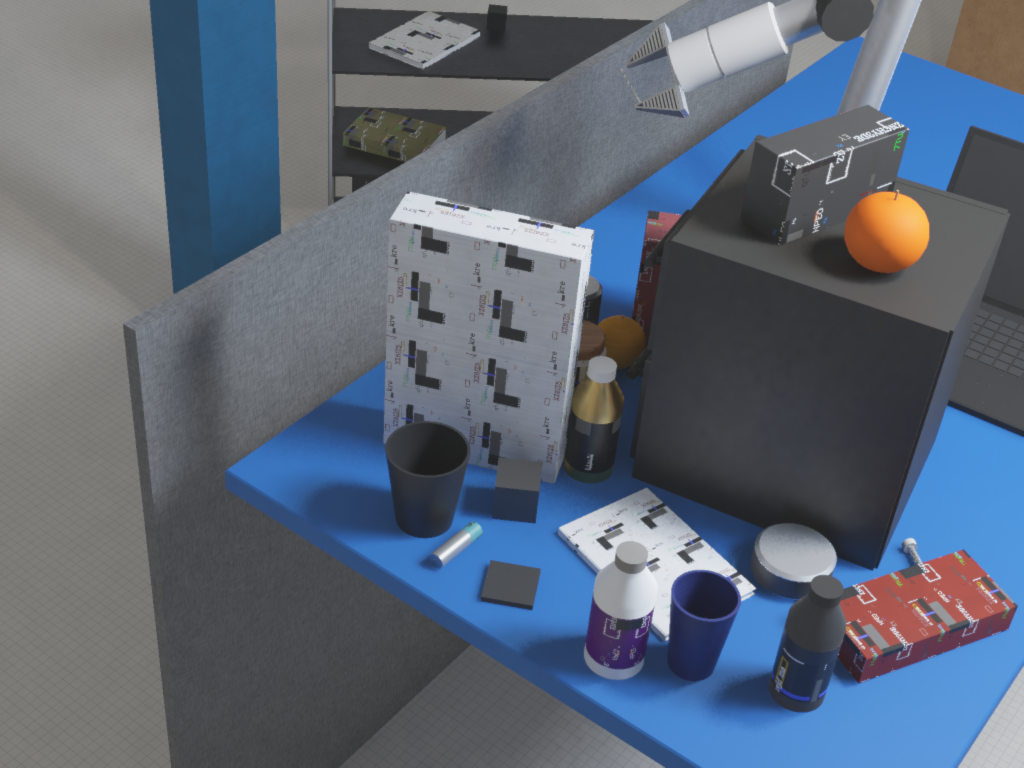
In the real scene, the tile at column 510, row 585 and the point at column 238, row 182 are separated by 6 ft, point to point.
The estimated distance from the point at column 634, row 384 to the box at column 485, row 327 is 1 ft.
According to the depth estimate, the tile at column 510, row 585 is 5 ft from the camera.
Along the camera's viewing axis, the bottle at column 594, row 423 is 5 ft out.
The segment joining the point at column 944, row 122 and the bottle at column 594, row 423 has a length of 4 ft.
